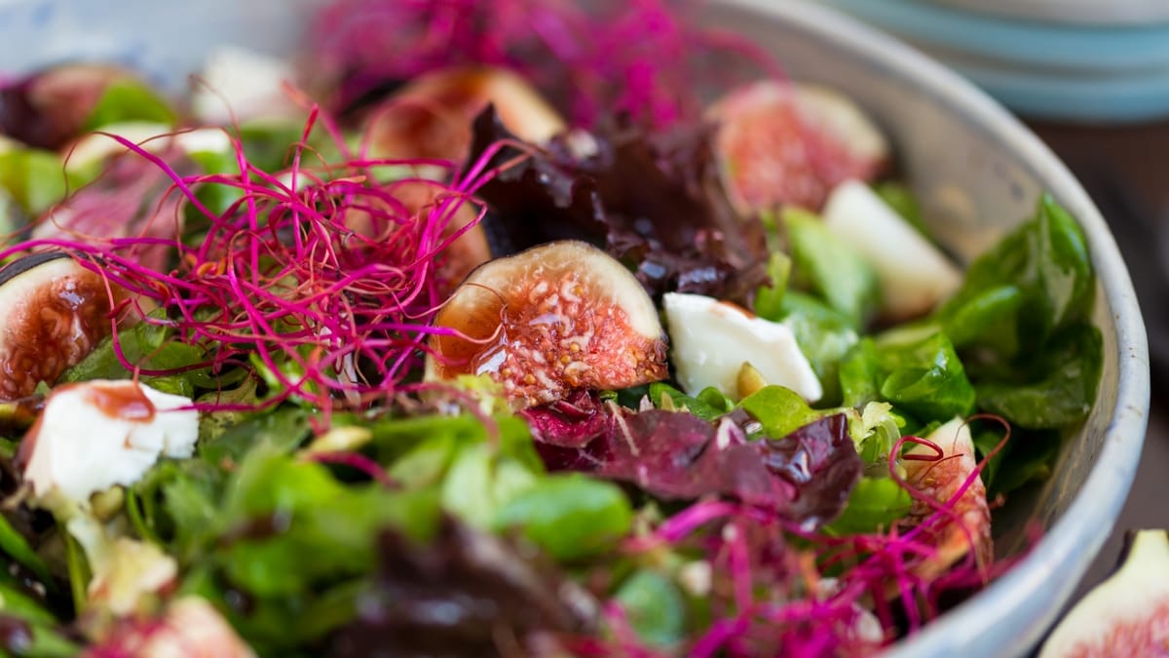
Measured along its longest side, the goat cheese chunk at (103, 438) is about 2.8 cm.
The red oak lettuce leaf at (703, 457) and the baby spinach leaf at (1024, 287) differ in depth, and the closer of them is the red oak lettuce leaf.
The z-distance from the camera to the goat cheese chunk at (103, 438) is 22.6 cm.
